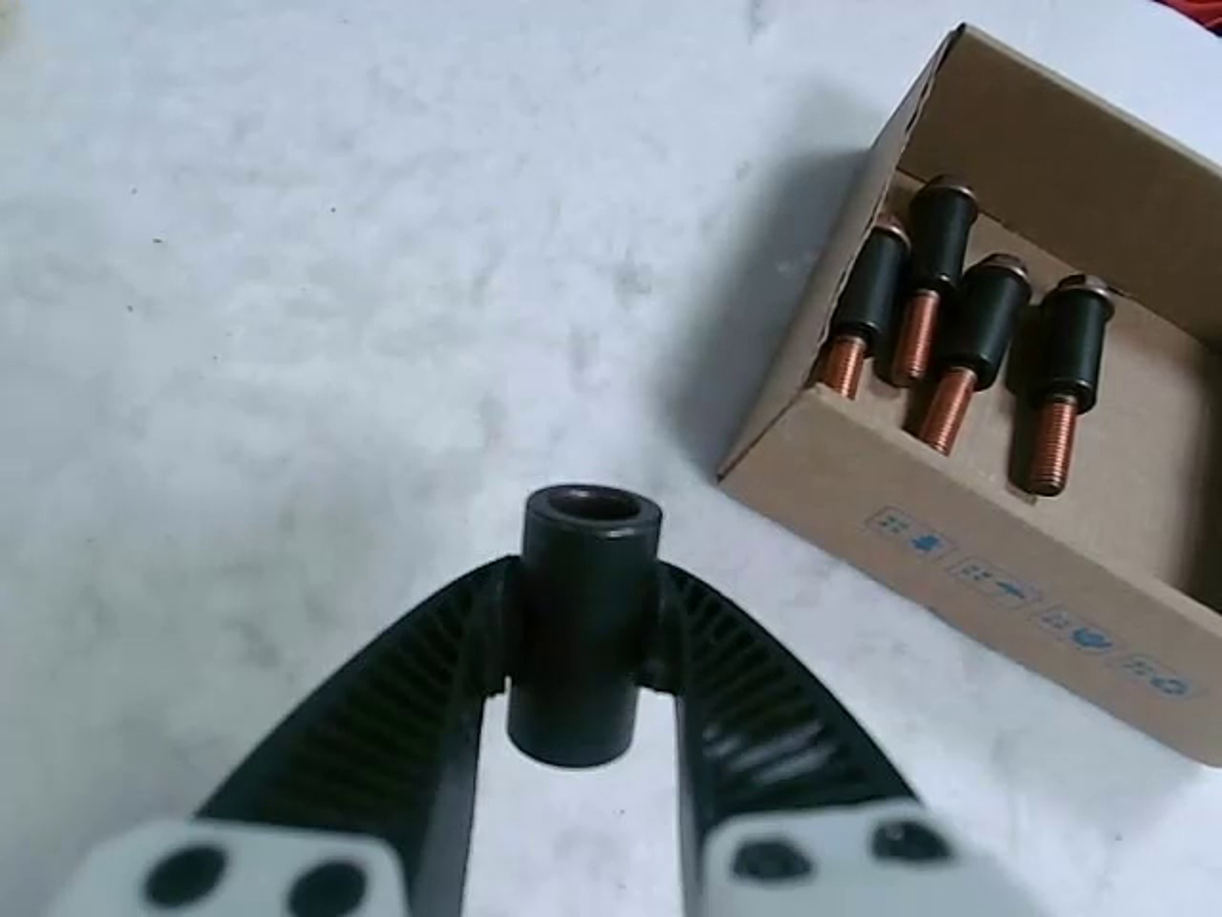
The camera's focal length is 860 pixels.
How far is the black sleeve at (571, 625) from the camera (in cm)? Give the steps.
Real span ≈ 1.9 cm
Endpoints: (523, 620), (656, 634)
Apparent span = √((656 − 523)² + (634 − 620)²) = 134 px
Distance from the camera = focal length × real span / apparent span = 860 × 1.9 / 134 = 12.2 cm
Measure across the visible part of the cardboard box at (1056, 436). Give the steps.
Real span ≈ 14.7 cm
Endpoints: (951, 626), (1210, 160)
Apparent span = √((1210 − 951)² + (626 − 160)²) = 533 px
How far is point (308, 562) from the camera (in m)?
0.199
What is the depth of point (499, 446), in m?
0.222
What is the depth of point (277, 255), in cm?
23.4
